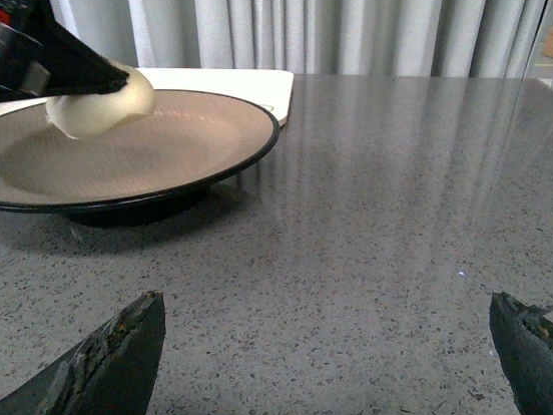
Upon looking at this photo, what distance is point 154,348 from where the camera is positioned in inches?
3.70

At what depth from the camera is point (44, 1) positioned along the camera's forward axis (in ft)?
0.676

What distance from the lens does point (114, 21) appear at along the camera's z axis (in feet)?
2.341

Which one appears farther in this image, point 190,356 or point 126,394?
point 190,356

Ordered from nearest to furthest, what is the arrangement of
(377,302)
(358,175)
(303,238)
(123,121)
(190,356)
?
(190,356), (377,302), (303,238), (123,121), (358,175)

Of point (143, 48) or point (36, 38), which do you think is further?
point (143, 48)

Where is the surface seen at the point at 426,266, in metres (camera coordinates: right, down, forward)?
(0.088, 0.034, 0.230)

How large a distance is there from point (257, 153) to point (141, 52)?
55.2 centimetres

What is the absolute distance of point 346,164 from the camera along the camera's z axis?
36.2 cm

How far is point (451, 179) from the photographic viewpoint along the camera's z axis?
1.093ft

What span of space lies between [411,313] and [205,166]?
17.8cm

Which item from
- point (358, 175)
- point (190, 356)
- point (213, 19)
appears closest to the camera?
point (190, 356)

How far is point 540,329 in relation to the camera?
81 millimetres

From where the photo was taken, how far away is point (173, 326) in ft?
0.624

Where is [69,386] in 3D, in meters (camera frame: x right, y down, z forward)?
(-0.035, 0.030, 0.067)

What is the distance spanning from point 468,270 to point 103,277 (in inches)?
8.17

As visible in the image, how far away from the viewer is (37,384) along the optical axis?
6.7 cm

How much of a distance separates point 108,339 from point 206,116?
0.978 feet

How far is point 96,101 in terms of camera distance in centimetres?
27.1

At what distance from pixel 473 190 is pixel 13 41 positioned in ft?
1.039

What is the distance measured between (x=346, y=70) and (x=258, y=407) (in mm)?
657

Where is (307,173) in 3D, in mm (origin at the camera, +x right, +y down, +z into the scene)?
(26, -29, 344)
